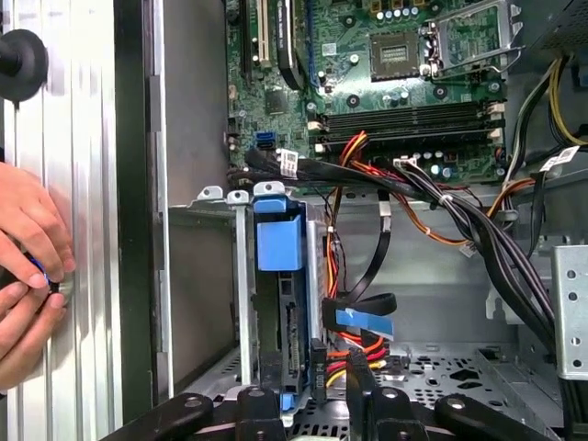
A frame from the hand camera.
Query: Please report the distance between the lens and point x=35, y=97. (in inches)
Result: 16.6
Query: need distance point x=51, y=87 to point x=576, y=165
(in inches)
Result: 19.9
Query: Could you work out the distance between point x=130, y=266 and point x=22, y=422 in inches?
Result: 14.6
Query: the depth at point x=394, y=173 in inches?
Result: 10.8
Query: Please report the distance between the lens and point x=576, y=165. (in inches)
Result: 8.2
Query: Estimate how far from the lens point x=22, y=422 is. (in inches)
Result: 16.2
